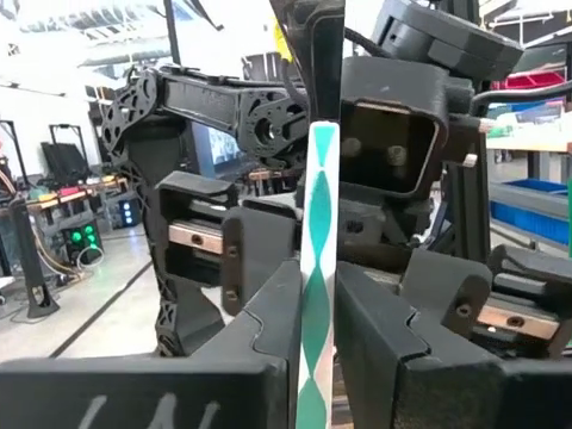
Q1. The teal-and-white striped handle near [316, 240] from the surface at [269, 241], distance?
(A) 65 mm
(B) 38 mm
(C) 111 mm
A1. A

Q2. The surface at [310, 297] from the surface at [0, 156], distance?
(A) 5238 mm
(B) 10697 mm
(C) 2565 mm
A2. A

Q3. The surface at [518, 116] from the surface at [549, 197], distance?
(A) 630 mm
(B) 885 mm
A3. A

